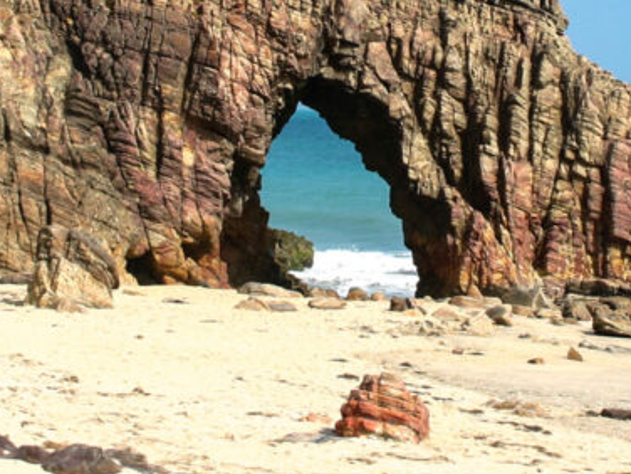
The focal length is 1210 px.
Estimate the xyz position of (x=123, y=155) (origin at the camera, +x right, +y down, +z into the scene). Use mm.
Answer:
(-4269, -1820, 27002)

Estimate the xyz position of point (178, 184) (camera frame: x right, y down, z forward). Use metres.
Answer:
(-3.08, -1.20, 27.35)

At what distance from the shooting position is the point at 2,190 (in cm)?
2556

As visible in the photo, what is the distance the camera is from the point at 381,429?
13641 mm

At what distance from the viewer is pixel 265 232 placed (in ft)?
108

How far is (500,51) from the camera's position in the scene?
3035 cm

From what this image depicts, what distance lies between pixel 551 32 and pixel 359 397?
1920 cm

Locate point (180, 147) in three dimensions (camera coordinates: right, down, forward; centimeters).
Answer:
(-305, -204, 2736)

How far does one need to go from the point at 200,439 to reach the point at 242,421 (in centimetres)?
125

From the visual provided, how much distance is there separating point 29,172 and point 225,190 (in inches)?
177

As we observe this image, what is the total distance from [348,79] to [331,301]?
6.04 meters

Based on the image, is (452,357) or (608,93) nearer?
(452,357)

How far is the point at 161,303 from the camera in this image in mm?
24334

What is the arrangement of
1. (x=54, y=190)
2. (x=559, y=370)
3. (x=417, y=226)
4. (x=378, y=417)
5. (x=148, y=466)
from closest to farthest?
1. (x=148, y=466)
2. (x=378, y=417)
3. (x=559, y=370)
4. (x=54, y=190)
5. (x=417, y=226)

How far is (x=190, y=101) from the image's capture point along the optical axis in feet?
90.0

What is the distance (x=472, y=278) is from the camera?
29.9m

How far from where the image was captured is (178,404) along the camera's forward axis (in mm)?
14870

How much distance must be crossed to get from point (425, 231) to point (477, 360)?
37.8 ft

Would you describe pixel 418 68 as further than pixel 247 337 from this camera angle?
Yes

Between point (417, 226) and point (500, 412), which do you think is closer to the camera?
point (500, 412)

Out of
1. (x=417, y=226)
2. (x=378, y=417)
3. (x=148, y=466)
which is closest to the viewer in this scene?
(x=148, y=466)

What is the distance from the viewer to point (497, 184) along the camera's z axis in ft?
98.5

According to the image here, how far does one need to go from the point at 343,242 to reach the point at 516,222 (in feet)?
86.6
